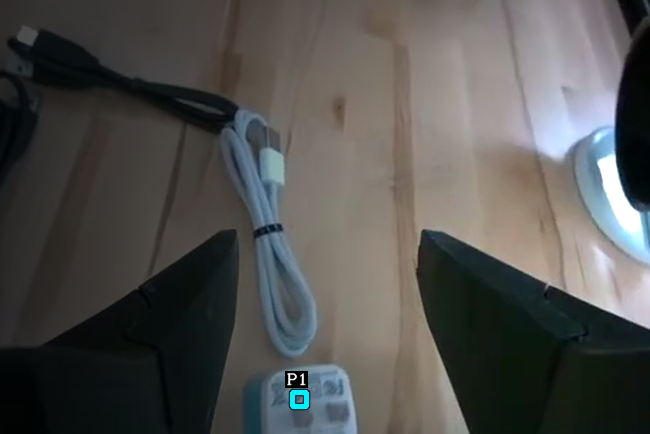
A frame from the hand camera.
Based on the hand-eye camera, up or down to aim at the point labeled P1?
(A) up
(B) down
B
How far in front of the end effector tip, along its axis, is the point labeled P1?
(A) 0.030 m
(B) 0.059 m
A
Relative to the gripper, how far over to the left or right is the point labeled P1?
left: 0.009 m
